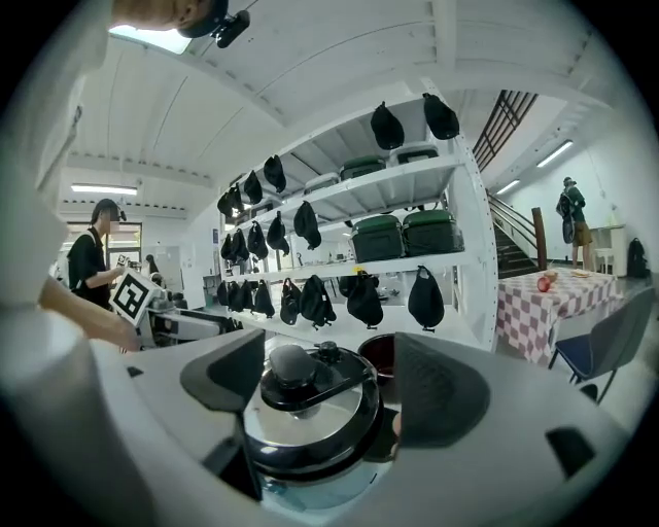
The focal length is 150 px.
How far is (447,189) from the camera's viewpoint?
84.9 centimetres

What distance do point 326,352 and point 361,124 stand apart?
3.672ft

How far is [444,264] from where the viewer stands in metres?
0.547

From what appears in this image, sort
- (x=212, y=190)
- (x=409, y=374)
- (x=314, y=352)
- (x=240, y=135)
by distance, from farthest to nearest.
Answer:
(x=212, y=190) → (x=240, y=135) → (x=314, y=352) → (x=409, y=374)

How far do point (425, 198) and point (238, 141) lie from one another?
245.1 centimetres

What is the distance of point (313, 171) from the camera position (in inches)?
49.95

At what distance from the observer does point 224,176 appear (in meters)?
2.420

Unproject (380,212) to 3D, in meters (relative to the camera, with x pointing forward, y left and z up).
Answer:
(1.246, -0.446, 0.390)

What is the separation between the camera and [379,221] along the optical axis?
0.837 m

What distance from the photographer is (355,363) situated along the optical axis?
22.9cm

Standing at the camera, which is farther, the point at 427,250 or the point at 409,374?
the point at 427,250

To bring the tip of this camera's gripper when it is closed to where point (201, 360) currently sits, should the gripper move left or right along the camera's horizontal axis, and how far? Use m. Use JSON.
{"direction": "left", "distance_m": 0.040}

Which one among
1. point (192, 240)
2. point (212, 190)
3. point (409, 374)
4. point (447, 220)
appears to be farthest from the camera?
point (192, 240)

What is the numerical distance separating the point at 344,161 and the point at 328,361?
4.488 ft

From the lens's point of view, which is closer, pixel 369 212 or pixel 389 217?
pixel 389 217

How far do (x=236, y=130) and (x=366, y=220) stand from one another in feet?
6.986

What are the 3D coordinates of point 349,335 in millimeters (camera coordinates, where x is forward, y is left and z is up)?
(825, -124, -437)

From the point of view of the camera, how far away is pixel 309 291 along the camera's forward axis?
32.24 inches

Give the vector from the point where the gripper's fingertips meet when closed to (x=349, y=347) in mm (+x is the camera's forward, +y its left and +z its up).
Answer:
(586, -113, -382)

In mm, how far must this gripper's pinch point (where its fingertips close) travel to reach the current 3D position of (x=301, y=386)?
123

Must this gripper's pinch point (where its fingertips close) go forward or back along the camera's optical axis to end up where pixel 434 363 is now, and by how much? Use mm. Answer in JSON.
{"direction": "back", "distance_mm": 57}

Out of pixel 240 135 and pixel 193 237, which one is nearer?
pixel 240 135

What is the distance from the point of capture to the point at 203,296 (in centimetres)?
329.8

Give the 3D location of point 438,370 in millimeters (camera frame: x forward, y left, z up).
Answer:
(47, -45, -45)

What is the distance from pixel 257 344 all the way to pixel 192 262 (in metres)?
4.724

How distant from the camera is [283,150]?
940 mm

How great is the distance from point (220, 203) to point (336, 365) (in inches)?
62.29
